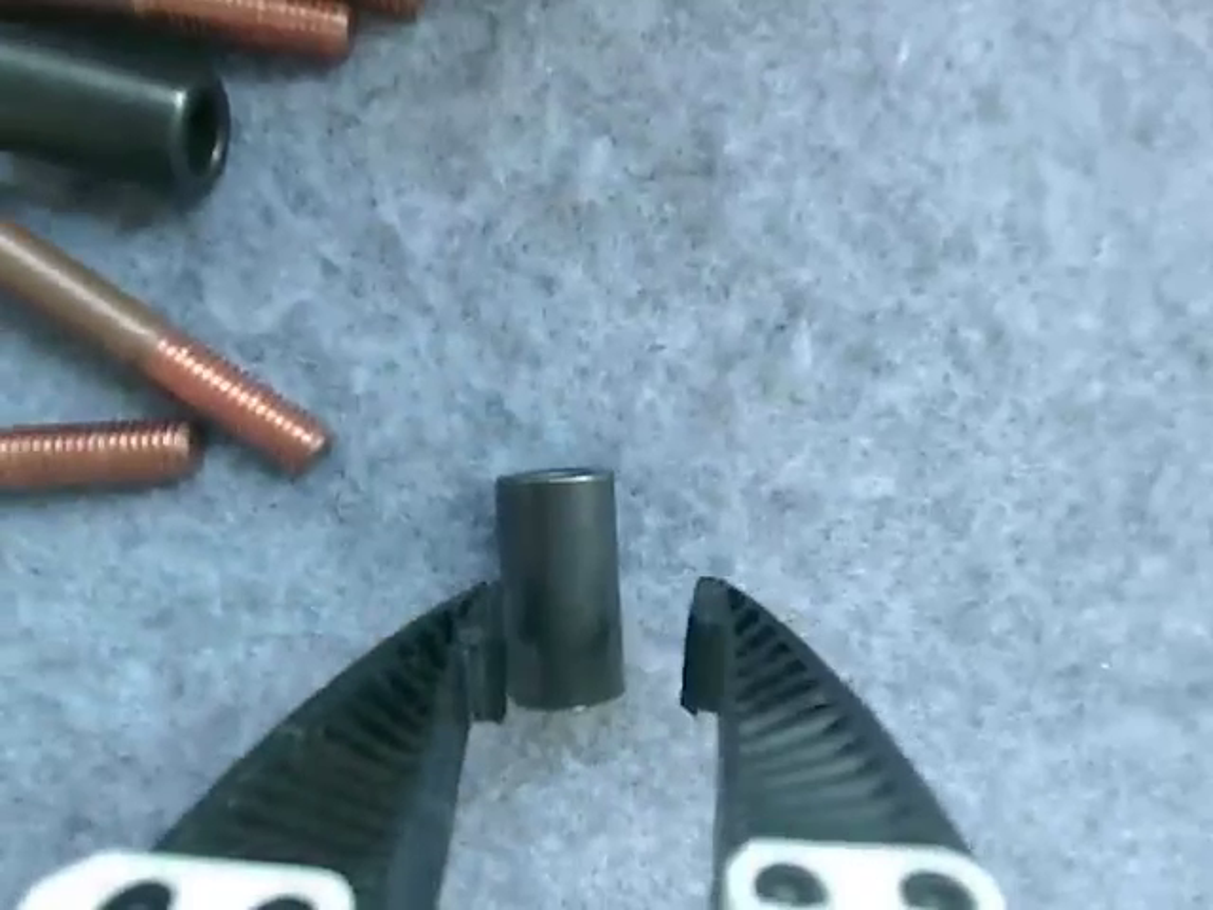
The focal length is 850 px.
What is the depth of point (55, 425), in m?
0.130
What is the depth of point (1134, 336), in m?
0.142
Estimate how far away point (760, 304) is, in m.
0.140
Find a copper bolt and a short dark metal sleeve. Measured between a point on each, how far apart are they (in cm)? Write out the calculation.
Copper bolt: pixel (40, 275), depth ≈ 12.3 cm
Short dark metal sleeve: pixel (558, 539), depth ≈ 11.9 cm
Difference in the image plane ≈ 8.4 cm
Depth difference = 12.3 − 11.9 = 0.4 cm
Total distance = √(difference in the image plane² + depth difference²) = √(8.4² + 0.4²) = 8.4 cm
